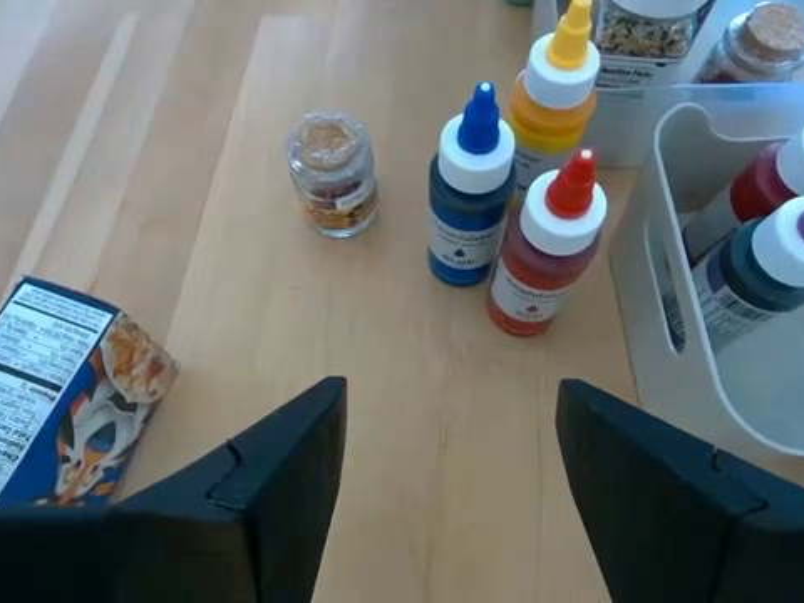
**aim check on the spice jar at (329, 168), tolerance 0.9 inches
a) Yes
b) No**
b)

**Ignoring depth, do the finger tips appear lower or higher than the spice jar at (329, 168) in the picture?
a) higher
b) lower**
b)

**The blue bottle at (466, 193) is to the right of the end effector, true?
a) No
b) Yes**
b)

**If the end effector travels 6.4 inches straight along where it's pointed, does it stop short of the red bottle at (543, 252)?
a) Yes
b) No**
b)

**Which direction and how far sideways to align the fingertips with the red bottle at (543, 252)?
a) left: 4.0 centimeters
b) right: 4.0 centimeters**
b)

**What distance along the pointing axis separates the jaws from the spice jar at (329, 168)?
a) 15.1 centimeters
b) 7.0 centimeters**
a)

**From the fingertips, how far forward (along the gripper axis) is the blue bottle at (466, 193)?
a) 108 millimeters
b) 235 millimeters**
a)

